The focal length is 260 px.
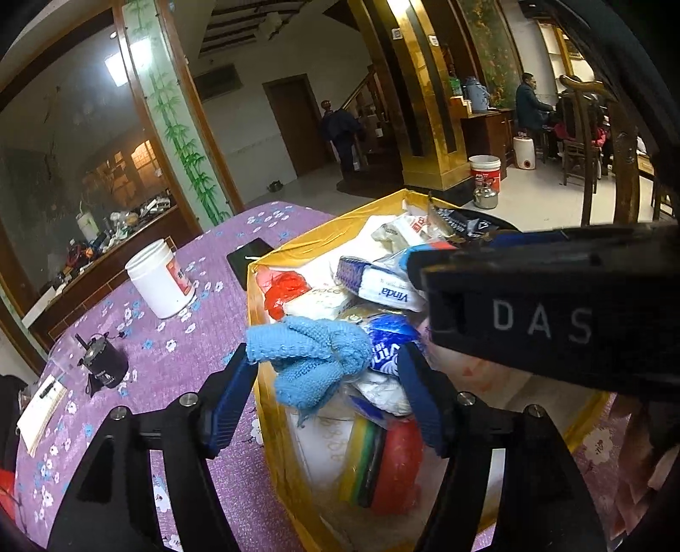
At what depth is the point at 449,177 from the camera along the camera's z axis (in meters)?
1.839

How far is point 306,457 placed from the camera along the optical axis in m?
0.143

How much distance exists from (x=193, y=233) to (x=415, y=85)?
178.5 centimetres

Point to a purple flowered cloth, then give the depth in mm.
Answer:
(179,361), 270 mm

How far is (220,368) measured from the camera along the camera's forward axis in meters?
0.244

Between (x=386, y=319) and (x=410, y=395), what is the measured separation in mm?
70

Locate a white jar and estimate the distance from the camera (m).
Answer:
[160,285], 0.345 m

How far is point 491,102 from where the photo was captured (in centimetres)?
197.4

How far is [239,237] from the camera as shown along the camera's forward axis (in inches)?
22.11

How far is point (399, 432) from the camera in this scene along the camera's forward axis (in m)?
0.118

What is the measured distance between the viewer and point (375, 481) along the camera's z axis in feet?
0.340

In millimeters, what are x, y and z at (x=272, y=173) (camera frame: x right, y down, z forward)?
(-995, -1937, 4494)

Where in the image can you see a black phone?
(251, 259)

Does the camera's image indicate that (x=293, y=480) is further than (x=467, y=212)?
No

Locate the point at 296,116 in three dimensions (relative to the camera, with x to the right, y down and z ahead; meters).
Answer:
(-0.578, -3.082, 4.316)

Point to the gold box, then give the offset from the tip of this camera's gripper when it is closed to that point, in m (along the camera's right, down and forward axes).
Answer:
[272, 255], offset (-0.066, -0.063, 0.189)

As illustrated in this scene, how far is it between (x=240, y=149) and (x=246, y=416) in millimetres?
4724

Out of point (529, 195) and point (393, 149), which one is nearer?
point (529, 195)

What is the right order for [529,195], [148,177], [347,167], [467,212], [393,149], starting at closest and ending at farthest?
[467,212], [148,177], [529,195], [393,149], [347,167]

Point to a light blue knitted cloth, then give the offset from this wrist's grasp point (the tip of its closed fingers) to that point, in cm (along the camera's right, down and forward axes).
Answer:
[310, 357], offset (-0.6, -0.1, -2.2)

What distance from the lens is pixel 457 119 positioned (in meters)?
1.667

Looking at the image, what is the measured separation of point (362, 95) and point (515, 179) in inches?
87.09
